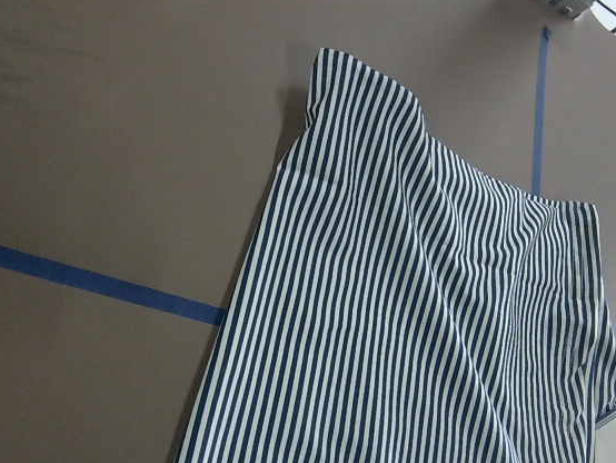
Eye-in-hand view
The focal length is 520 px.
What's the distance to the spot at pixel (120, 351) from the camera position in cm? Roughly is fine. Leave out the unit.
26
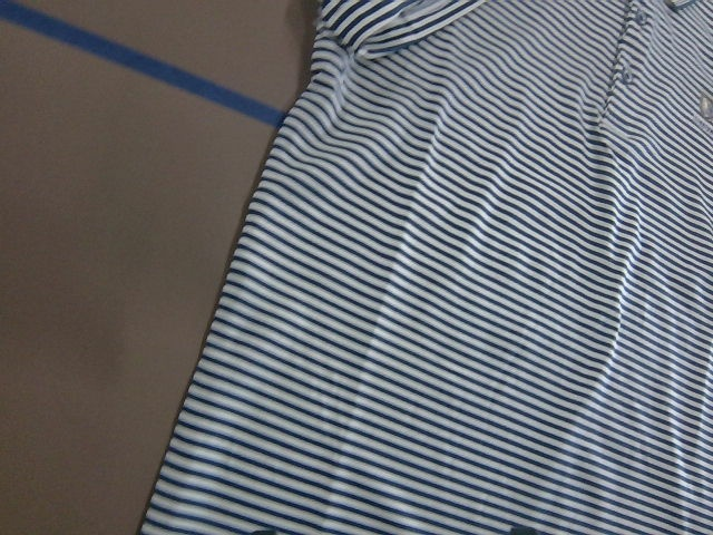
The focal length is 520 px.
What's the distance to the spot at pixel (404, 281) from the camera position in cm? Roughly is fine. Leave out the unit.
30
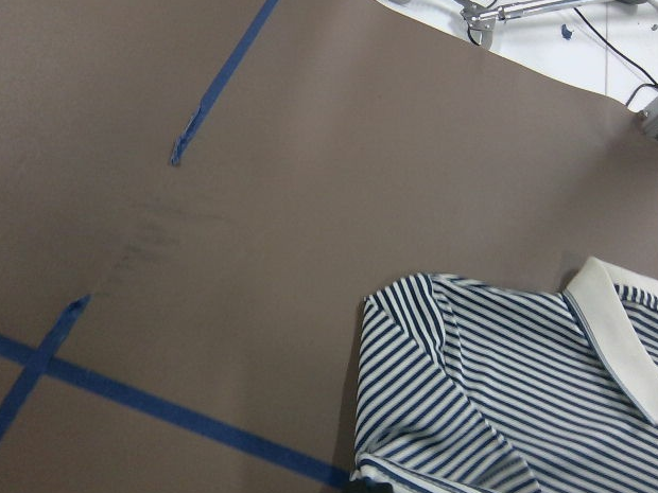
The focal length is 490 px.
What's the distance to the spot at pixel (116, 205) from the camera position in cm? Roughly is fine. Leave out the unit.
32
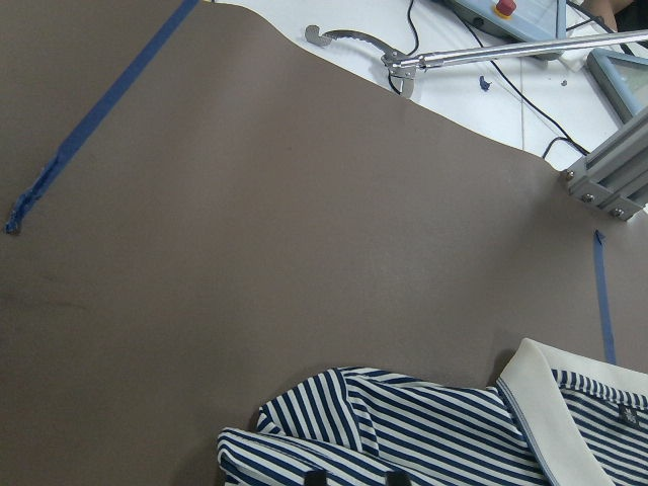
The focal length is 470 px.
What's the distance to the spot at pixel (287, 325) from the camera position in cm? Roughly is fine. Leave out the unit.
27
